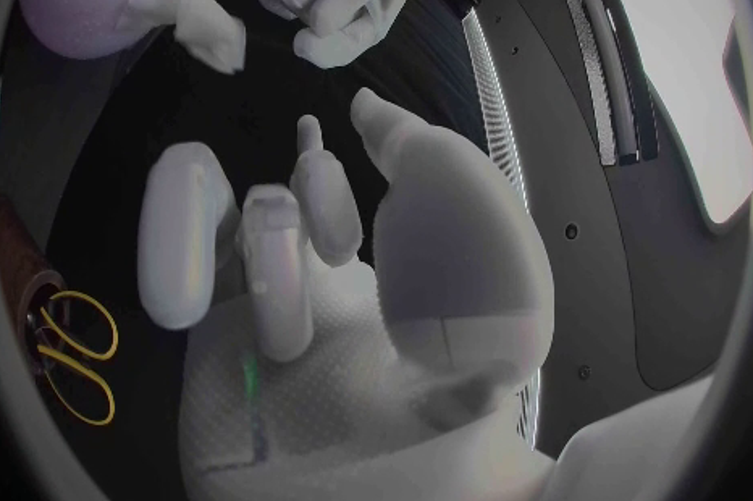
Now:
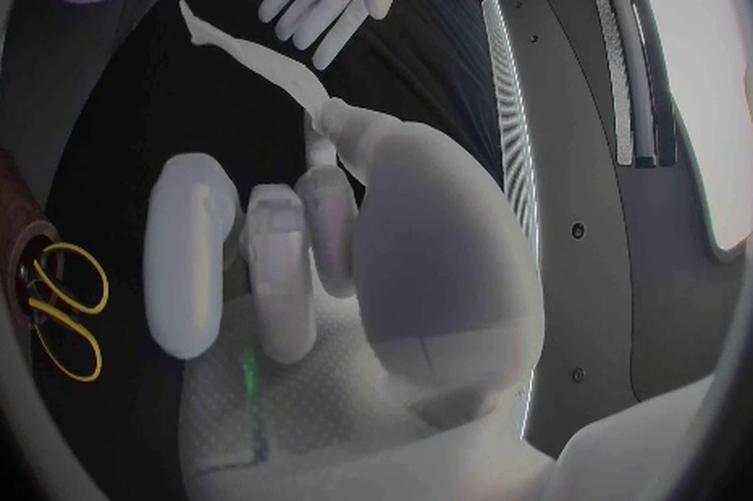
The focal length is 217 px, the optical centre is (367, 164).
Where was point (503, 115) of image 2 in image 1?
[489, 129]
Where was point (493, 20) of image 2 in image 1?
[474, 36]
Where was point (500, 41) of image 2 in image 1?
[481, 56]
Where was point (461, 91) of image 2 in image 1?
[447, 110]
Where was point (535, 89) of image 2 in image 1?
[519, 100]
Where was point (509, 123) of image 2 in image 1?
[496, 136]
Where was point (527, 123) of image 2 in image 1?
[514, 135]
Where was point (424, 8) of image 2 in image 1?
[406, 33]
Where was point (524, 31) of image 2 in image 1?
[505, 45]
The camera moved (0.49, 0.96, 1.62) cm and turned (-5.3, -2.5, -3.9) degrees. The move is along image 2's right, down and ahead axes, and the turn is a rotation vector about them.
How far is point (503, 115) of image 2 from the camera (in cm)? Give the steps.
Match in image 1: (489, 129)
Lens distortion: too large to triangulate
Depth ≈ 156.8 cm
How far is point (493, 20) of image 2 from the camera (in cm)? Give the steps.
Match in image 1: (474, 36)
Lens distortion: too large to triangulate
Depth ≈ 201.8 cm
